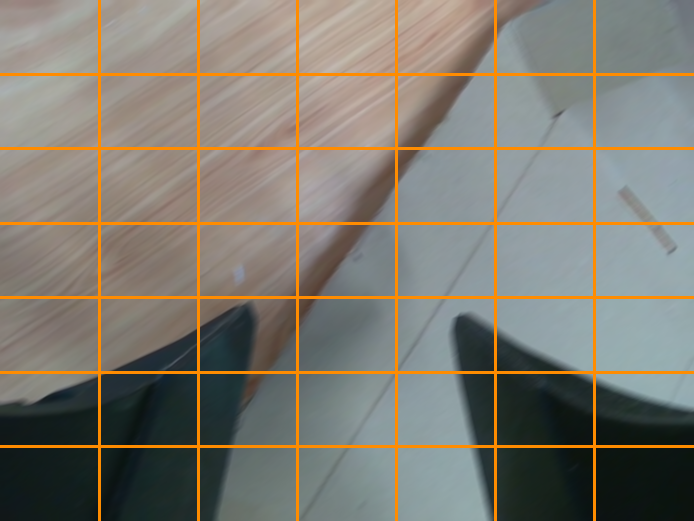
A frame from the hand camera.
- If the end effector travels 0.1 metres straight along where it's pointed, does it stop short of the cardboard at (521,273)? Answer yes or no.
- no
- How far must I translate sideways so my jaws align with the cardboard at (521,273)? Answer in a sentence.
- My estimate is 0.086 metres right.
